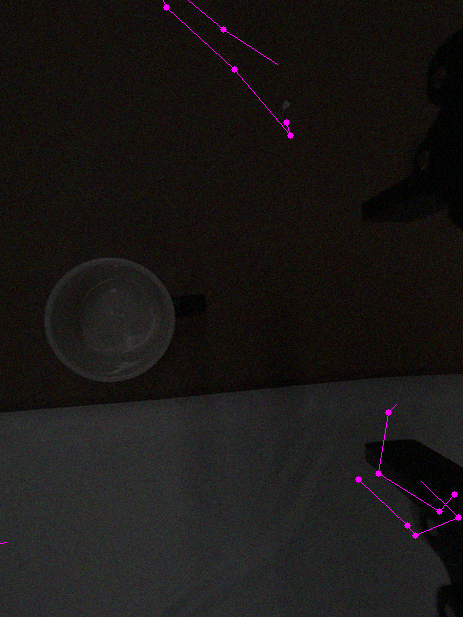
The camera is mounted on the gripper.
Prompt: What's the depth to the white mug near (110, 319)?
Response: Approximately 0.361 m

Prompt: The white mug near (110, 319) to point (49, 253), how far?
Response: Approximately 0.084 m

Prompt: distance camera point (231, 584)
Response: Approximately 0.399 m

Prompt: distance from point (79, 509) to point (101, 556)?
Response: Approximately 0.054 m

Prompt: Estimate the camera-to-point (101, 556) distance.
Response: Approximately 0.366 m

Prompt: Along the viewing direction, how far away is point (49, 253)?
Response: Approximately 0.349 m

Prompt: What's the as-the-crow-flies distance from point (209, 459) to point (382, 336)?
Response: Approximately 0.239 m

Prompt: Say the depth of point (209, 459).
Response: Approximately 0.389 m

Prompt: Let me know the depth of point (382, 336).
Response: Approximately 0.435 m

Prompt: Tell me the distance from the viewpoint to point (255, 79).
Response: Approximately 0.389 m

